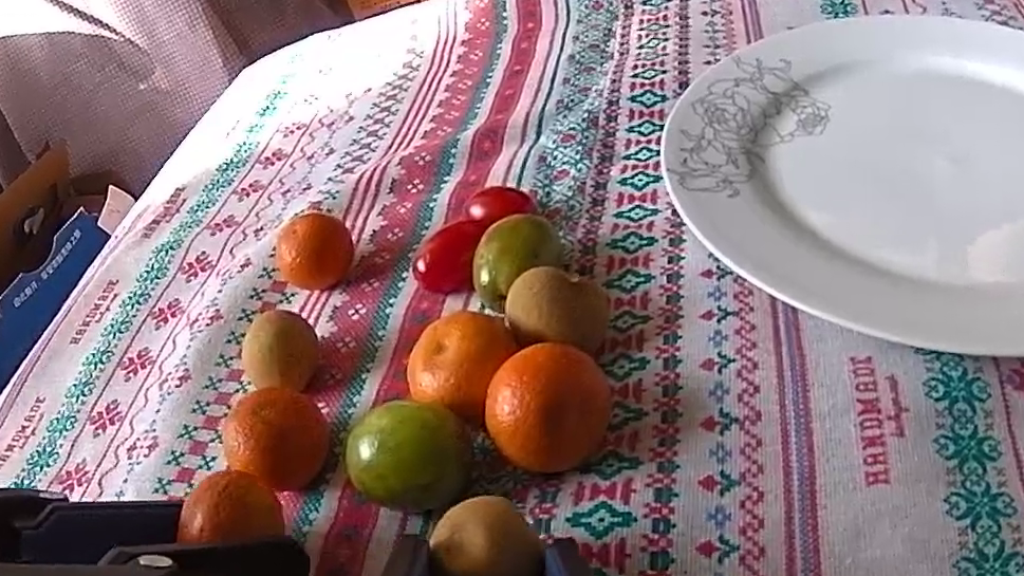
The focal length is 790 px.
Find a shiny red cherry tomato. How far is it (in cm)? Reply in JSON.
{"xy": [444, 258], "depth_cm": 26.3}
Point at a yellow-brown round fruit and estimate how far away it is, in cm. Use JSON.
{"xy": [485, 554], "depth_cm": 13.6}
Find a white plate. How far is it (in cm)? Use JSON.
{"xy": [926, 182], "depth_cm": 23.1}
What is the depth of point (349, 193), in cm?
32.4
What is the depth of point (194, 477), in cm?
24.4
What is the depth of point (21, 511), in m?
0.170
